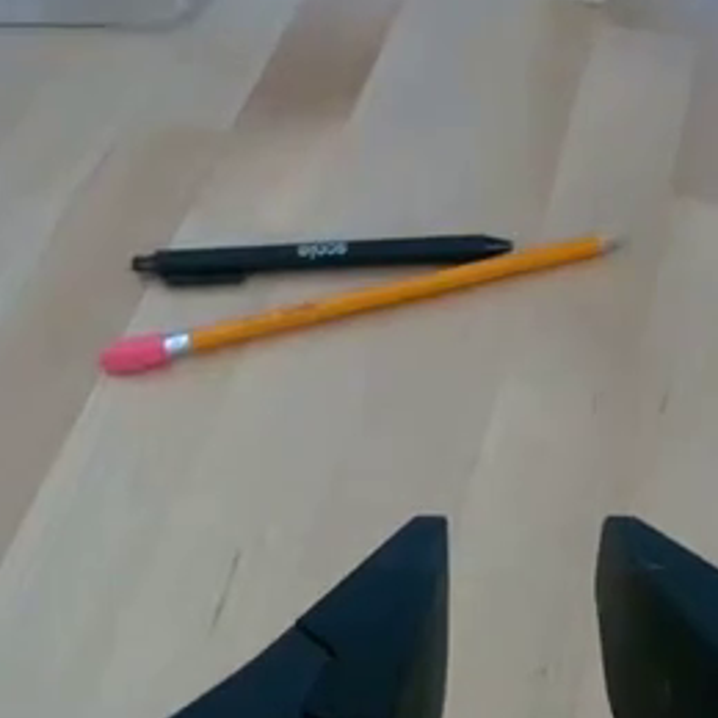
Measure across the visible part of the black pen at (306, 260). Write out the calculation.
Actual span ≈ 14.4 cm
Opposite edges: (136, 270), (511, 248)
Span in pixels = √((511 − 136)² + (270 − 248)²) = 376 px
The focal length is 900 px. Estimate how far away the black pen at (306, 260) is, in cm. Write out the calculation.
Distance = focal length × actual span ÷ span in pixels = 900 × 14.4 ÷ 376 = 34.5 cm
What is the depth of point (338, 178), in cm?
36.9
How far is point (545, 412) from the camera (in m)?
0.312
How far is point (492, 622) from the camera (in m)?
0.275
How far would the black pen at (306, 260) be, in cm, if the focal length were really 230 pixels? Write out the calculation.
Distance = focal length × actual span ÷ span in pixels = 230 × 14.4 ÷ 376 = 8.8 cm
